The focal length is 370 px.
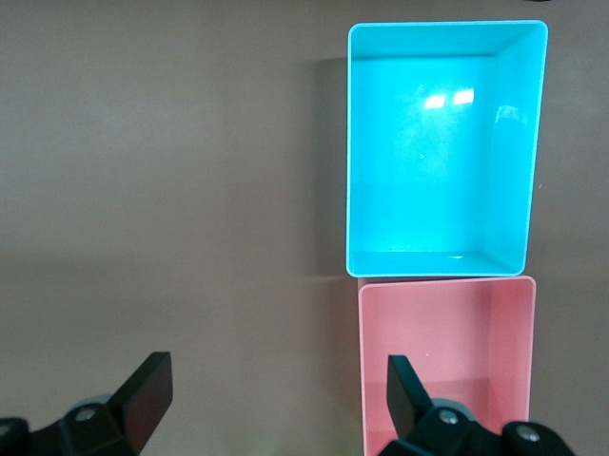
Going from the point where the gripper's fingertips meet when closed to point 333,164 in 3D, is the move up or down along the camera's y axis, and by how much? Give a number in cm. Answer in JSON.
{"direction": "up", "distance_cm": 16.0}

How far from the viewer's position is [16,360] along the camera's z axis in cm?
64.2

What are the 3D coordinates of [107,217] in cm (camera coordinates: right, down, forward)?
(-32.3, -2.0, 59.2)

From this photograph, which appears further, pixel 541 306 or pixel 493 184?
pixel 541 306

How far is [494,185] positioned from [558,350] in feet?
1.019

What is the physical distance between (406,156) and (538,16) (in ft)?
0.874

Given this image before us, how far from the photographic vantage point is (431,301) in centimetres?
60.4

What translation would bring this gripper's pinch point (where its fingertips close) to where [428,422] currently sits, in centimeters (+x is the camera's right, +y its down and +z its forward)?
(4.5, -0.5, -6.1)

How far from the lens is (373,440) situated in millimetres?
642

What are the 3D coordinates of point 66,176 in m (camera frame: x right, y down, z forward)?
(-0.384, -0.085, 0.582)

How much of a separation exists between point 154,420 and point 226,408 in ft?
1.911

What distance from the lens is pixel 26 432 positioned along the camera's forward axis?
0.105m

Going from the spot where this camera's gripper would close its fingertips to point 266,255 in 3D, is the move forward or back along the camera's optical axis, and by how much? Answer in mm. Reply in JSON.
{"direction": "forward", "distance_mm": 435}

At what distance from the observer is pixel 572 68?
0.535m

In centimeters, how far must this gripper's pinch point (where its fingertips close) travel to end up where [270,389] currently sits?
53.2

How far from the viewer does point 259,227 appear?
0.590 meters

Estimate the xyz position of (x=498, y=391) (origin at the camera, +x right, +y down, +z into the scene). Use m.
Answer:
(0.316, 0.269, 0.603)

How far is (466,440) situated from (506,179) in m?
0.512

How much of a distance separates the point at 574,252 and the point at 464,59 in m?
0.351

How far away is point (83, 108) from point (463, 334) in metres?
0.710

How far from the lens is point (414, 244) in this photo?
1.938 ft

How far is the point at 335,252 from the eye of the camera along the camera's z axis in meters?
0.595

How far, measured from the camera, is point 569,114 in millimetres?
547

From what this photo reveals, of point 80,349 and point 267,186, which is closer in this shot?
point 267,186
